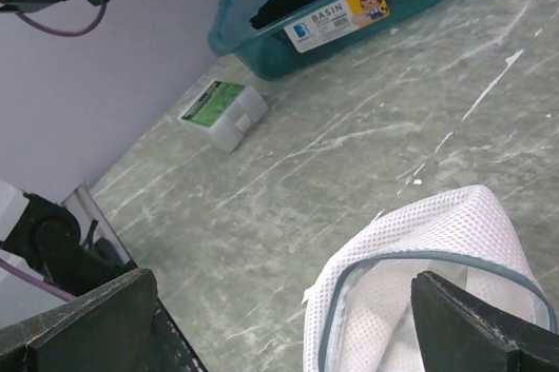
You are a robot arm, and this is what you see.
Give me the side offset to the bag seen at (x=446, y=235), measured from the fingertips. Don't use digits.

right nine centimetres

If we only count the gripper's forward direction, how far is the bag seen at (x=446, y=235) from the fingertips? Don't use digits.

nine centimetres

